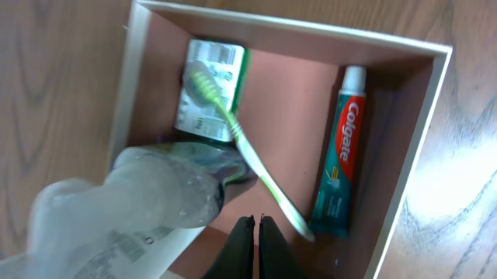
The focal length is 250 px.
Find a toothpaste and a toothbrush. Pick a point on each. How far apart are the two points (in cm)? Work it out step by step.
Toothpaste: at (330, 213), depth ≈ 21.3 cm
Toothbrush: at (203, 87), depth ≈ 21.8 cm
Gap across the image ≈ 15.3 cm
Depth gap = 21.8 − 21.3 = 0.5 cm
Distance = √(gap across the image² + depth gap²) = √(15.3² + 0.5²) = 15.3 cm
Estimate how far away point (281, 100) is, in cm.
23.2
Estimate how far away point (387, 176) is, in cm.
16.2
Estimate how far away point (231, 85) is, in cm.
22.1
